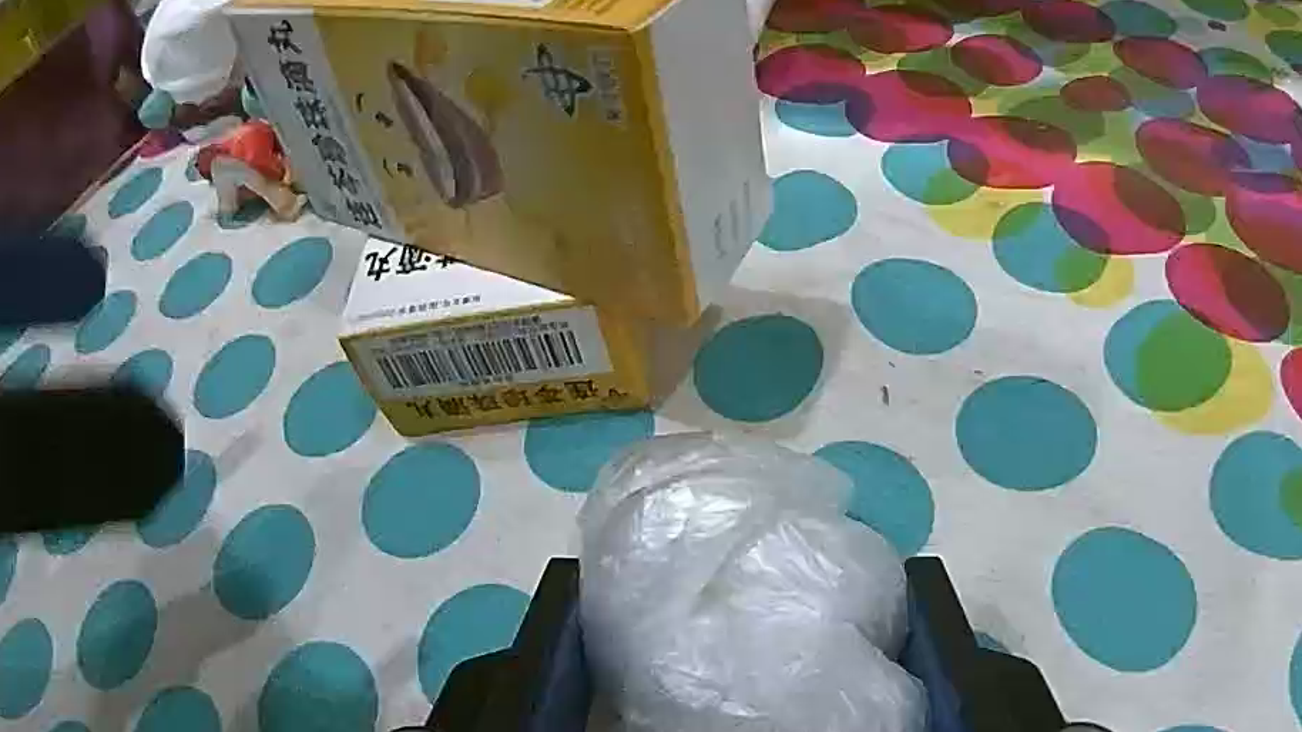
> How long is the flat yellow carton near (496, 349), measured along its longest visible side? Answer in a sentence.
I'd put the flat yellow carton near (496, 349) at 5.3 cm.
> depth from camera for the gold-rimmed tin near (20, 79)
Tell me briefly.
Looks like 20.7 cm.
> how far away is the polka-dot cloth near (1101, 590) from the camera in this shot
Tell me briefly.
Approximately 12.3 cm.
